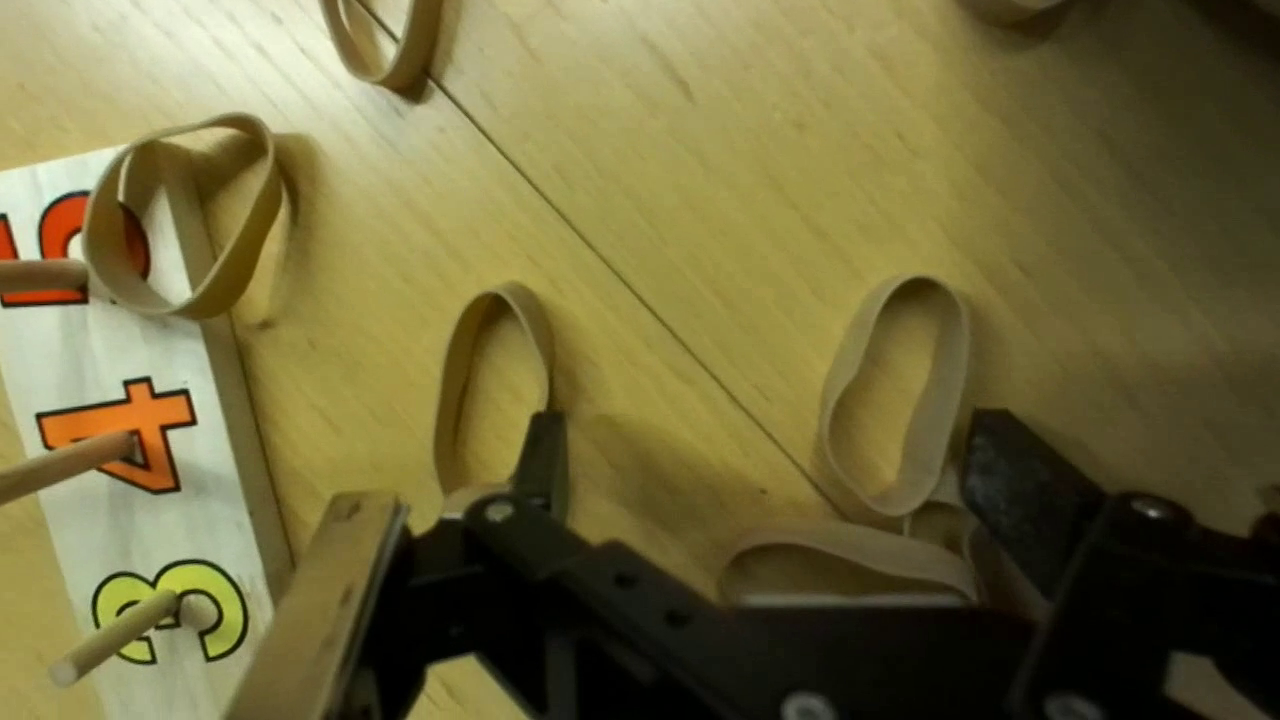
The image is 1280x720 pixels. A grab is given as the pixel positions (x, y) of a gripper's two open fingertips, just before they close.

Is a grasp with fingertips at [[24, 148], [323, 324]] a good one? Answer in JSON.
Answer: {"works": true}

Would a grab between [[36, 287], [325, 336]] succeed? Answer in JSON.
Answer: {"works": false, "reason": "slips"}

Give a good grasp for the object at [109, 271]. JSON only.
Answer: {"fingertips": [[23, 147], [297, 356]]}

